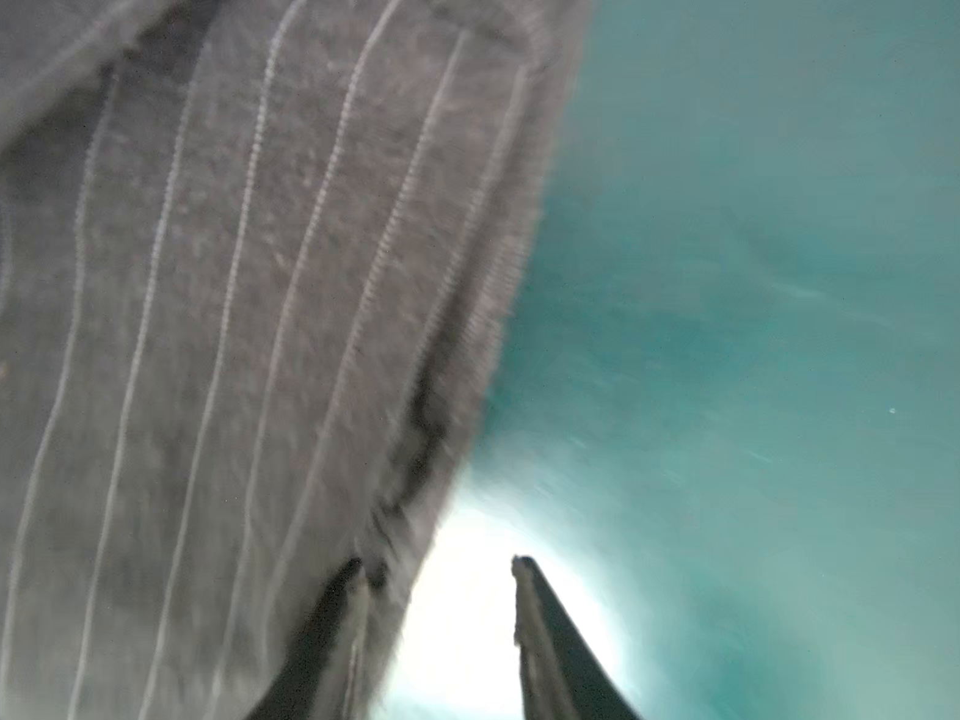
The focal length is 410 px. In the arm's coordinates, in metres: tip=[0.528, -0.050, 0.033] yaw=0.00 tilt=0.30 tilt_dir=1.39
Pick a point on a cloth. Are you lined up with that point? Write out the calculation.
Cloth: pixel (195, 240)
Spot straight below the gripper: (434, 541)
Error right in the image ≈ -0.049 m
Error up in the image ≈ 0.074 m
Image right, in the arm's axes = (cos(yaw), sin(yaw)) = (cos(0.00), sin(0.00)) = (1.000, 0.000)
Image up, in the arm's axes = (-sin(yaw), cos(yaw)) = (0.000, 1.000)
Move = error right * image right + error up * image up = -0.049 * (1.000, 0.000) + 0.074 * (0.000, 1.000) = (-0.049, 0.074) m
Goal = tip + move = (0.528, -0.050) + (-0.049, 0.074) = (0.479, 0.024) m
Distance to move = sqrt((-0.049)^2 + 0.074^2) = 0.089 m
Lined up (within 0.02 m)? 0.089 >= 0.02, so no
